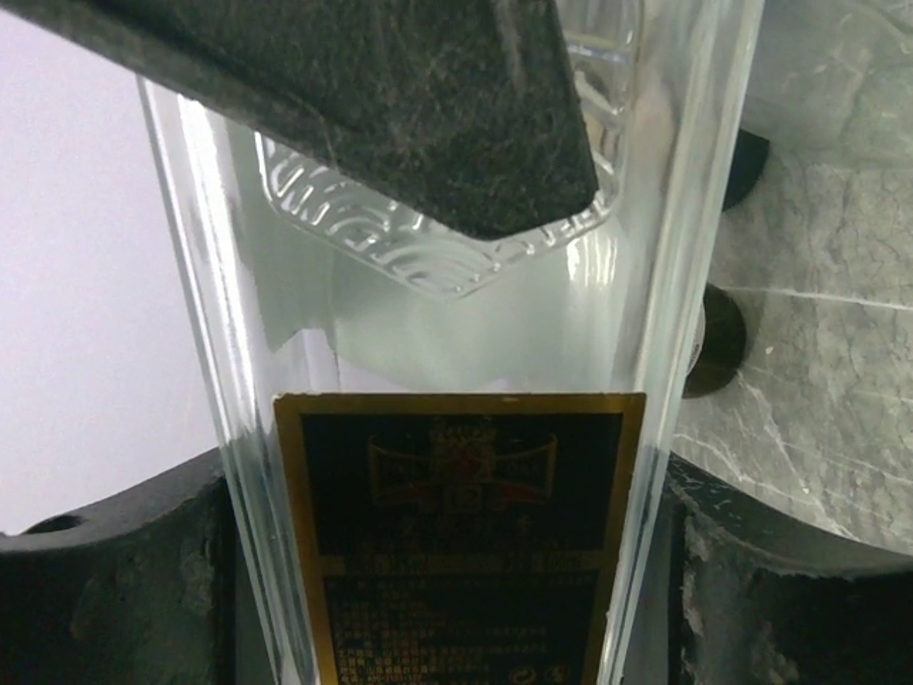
my fingertips and the black-and-gold label, less than 5.1 inches apart? Return JSON. Answer: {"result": true}
